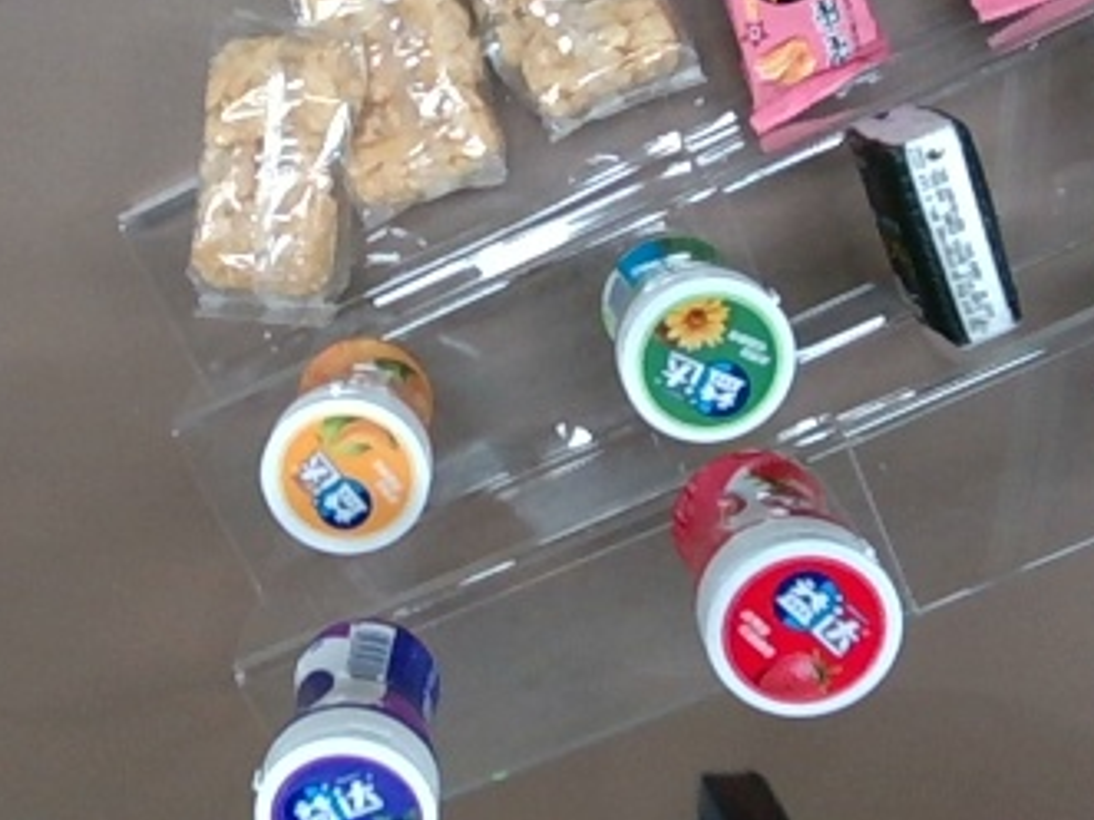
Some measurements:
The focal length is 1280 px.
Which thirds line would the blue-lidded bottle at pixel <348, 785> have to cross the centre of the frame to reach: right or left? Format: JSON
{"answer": "right"}
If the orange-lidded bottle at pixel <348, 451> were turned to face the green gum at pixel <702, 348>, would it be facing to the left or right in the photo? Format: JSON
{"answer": "right"}
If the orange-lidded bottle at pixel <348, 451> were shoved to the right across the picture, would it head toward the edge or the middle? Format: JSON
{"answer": "the middle"}
